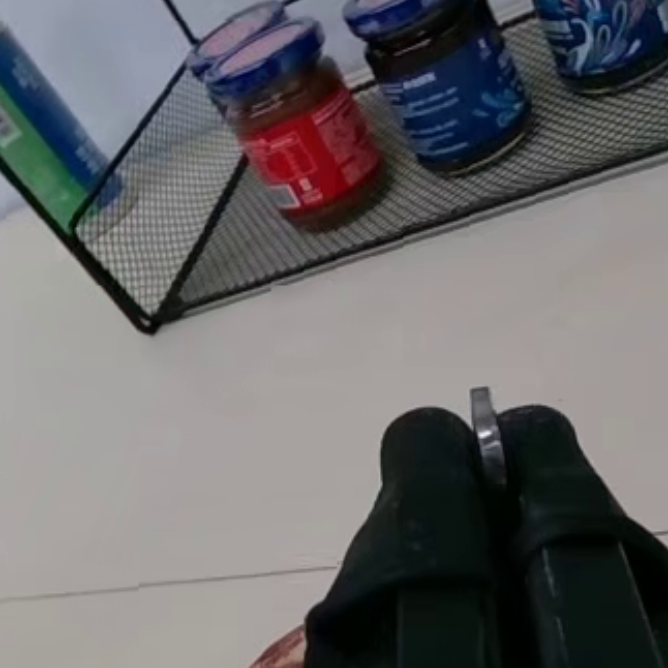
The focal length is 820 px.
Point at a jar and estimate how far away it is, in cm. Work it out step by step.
Position in the image: (441, 65)
Edges: (384, 92), (498, 35)
Size in pixels = √((498 − 384)² + (92 − 35)²) = 127 px
Physical size ≈ 5.2 cm
Depth = focal length × physical size / size in pixels = 820 × 5.2 / 127 = 33.6 cm
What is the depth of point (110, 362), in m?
0.40
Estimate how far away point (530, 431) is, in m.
0.09
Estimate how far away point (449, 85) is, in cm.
33.3
